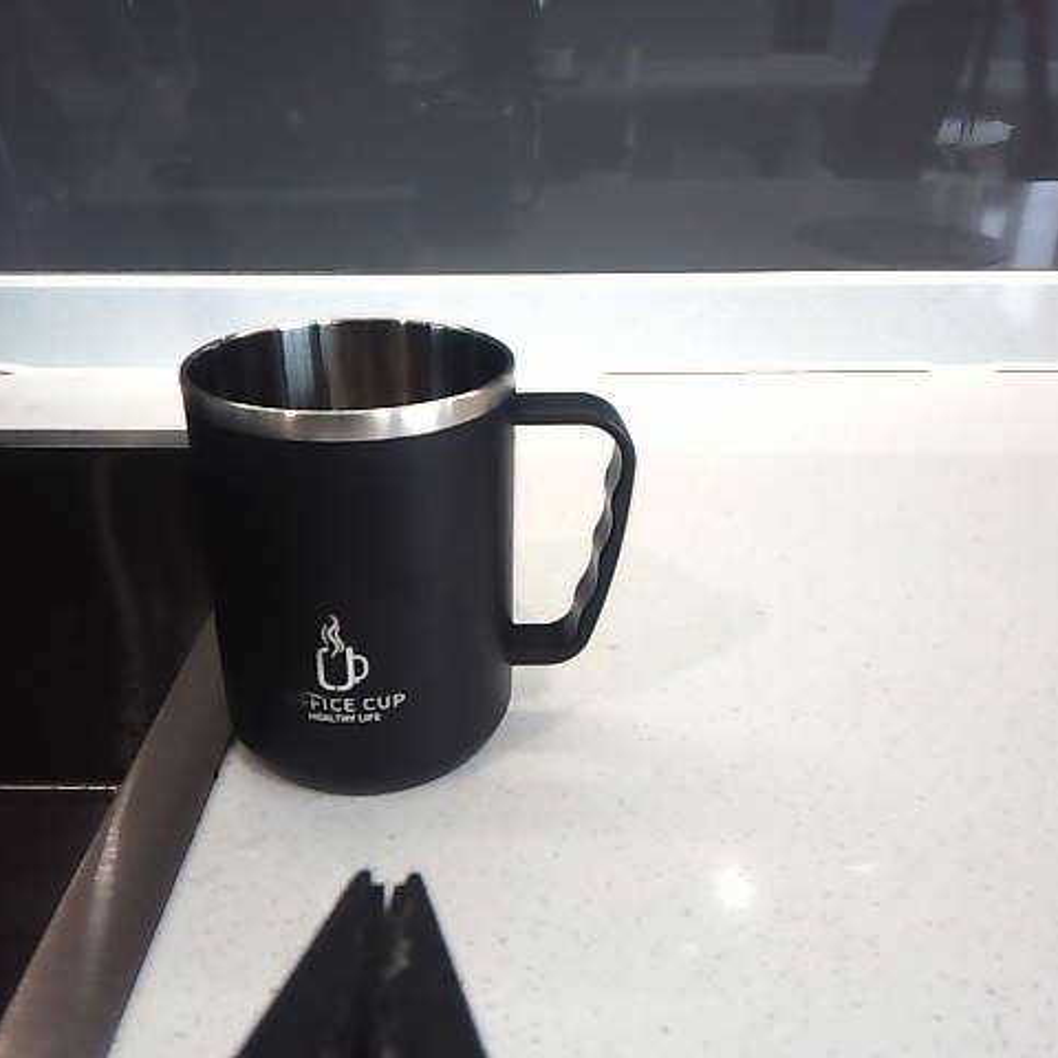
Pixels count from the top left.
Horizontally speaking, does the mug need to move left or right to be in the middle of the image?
Right
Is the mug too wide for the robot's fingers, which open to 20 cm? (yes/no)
No
